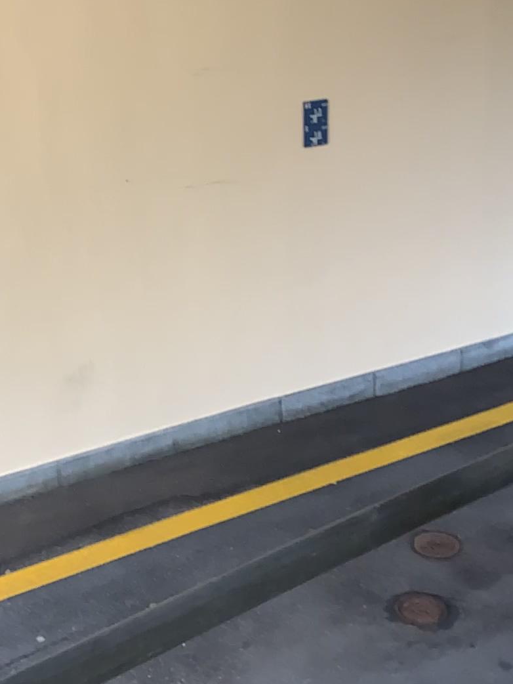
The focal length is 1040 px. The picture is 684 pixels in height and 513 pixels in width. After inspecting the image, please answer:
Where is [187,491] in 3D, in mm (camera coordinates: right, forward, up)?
(-331, 5031, -719)

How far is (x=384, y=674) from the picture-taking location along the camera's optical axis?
146 inches

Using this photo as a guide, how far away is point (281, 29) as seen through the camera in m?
4.88

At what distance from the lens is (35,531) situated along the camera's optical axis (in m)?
4.66

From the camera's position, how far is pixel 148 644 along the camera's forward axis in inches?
36.1

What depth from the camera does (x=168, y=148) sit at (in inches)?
189

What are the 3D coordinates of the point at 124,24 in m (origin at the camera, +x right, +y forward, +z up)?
(-0.58, 4.48, 1.39)

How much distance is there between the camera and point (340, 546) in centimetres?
111

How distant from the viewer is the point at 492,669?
12.2 feet

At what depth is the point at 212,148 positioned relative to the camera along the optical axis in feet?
16.1

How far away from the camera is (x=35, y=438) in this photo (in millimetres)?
4887
